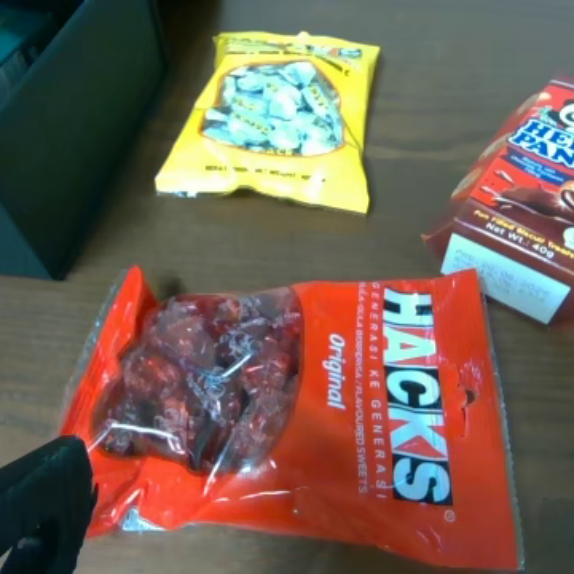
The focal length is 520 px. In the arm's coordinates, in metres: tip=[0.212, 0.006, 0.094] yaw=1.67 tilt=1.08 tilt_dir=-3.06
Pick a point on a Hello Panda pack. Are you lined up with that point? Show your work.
Hello Panda pack: pixel (549, 192)
Where the gripper would land if it went straight down: (327, 569)
Error right in the picture ≈ 0.099 m
Error up in the picture ≈ 0.146 m
Picture right, in the arm's axes = (cos(yaw), sin(yaw)) = (cos(1.67), sin(1.67)) = (-0.099, 0.995)
Picture up, in the arm's axes = (-sin(yaw), cos(yaw)) = (-0.995, -0.099)
Move = error right × picture right + error up × picture up = 0.099 × (-0.099, 0.995) + 0.146 × (-0.995, -0.099) = (-0.155, 0.084) m
Goal = tip + move = (0.212, 0.006) + (-0.155, 0.084) = (0.057, 0.090) m
Distance to move = √((-0.155)² + 0.084²) = 0.176 m
Lined up (within 0.02 m)? 0.176 ≥ 0.02, so no
